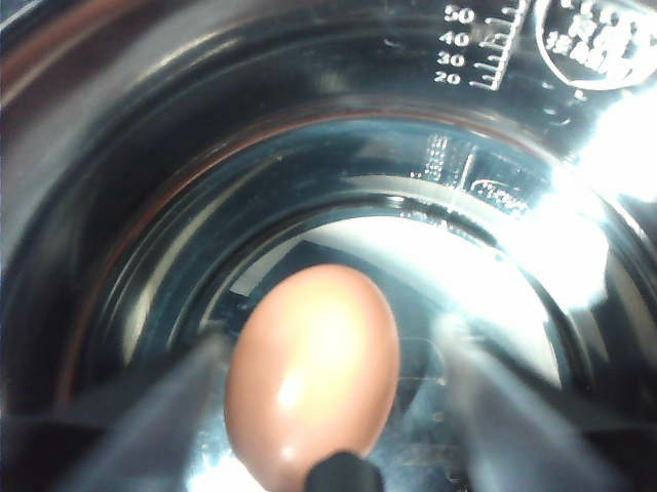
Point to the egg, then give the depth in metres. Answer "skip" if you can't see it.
(x=311, y=373), 0.101 meters
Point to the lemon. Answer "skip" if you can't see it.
skip
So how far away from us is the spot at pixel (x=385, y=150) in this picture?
0.147 meters.
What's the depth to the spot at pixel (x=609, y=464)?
0.072 meters.
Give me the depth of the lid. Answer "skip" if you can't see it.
skip
